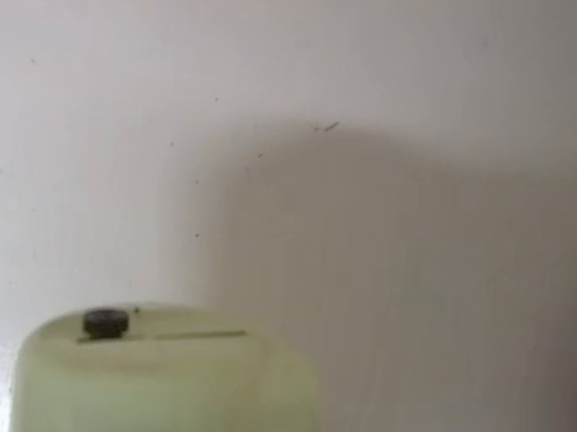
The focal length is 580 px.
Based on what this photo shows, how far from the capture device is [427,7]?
127 millimetres

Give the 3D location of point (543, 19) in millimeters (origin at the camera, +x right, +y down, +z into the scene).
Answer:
(47, -36, 130)

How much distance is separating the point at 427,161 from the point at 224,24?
1.92 inches

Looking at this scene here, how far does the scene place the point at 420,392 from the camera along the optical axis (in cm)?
13.0

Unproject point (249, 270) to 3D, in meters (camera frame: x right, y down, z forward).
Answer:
(-0.009, 0.011, 0.124)

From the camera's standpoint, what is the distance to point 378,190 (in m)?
0.13

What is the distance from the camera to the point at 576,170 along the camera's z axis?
0.13m

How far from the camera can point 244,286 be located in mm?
124

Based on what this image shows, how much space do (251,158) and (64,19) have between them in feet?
0.16

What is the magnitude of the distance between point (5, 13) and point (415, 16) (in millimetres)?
85

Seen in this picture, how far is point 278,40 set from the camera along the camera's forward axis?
123 mm

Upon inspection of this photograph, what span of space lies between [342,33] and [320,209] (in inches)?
1.32

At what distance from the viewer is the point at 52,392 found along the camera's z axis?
0.07 metres

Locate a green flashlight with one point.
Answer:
[144,422]

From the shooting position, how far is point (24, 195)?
116 millimetres
